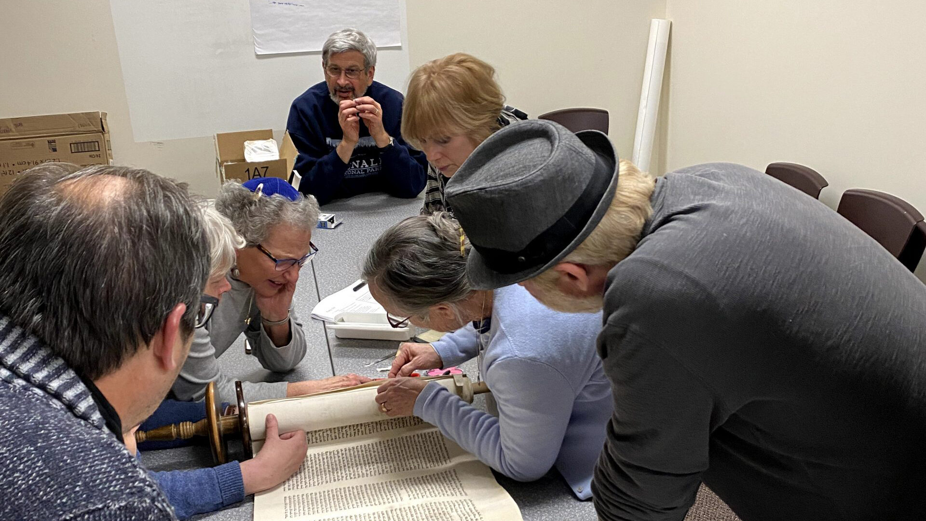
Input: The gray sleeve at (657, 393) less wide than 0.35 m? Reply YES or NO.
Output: YES
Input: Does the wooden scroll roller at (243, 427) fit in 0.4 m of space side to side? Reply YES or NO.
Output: YES
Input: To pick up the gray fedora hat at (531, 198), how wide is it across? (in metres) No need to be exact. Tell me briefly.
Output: I'd estimate 0.3 m.
